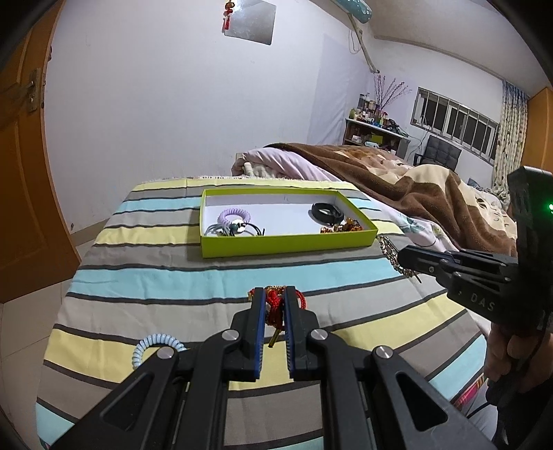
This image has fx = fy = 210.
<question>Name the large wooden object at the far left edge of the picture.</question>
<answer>A brown wooden door</answer>
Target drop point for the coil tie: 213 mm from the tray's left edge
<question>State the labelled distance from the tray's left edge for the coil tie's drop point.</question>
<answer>213 mm</answer>
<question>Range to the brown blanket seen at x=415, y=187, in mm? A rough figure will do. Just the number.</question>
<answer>690</answer>
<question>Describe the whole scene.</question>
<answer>A bed with a striped cover in grey, yellow and blue stands in a white-walled room, with a brown blanket bunched up at the back. A green-edged tray on the bed holds a few small items, and other small items lie around it. Black gripper parts reach in from the bottom and the right, where a hand is also visible.</answer>
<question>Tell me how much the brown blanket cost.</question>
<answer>I can't tell what the blanket cost from a photo.</answer>
